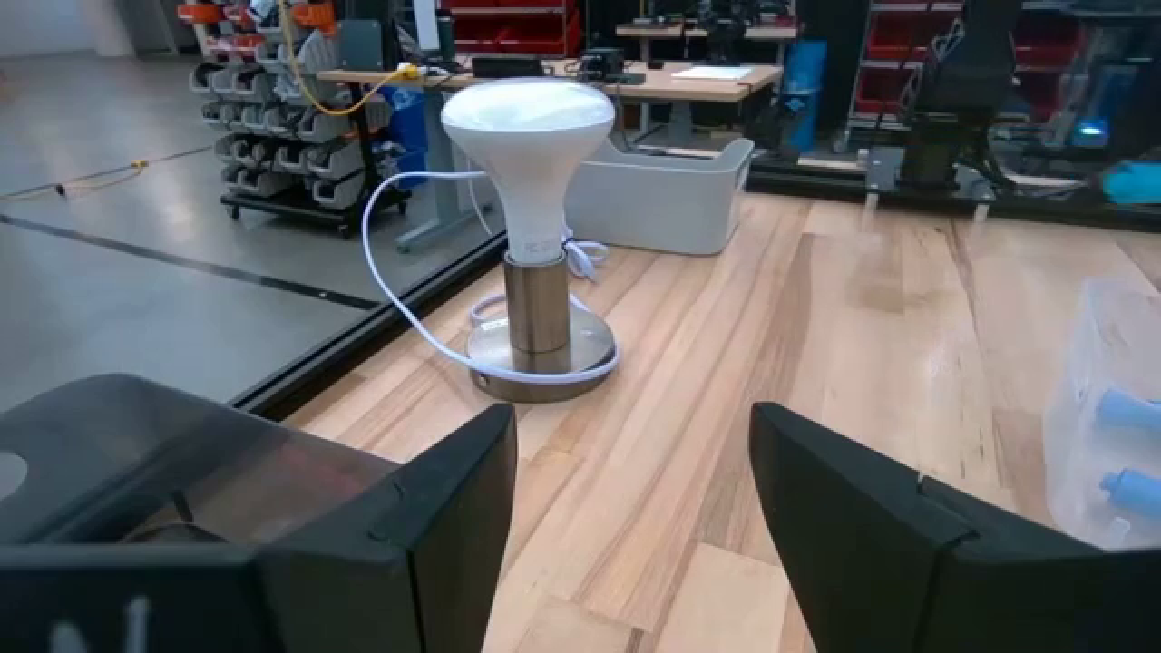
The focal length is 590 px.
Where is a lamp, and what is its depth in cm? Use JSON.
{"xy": [526, 126], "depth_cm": 29.2}
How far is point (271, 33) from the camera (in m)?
2.682
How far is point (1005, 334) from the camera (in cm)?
42.2
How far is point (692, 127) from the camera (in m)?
2.583
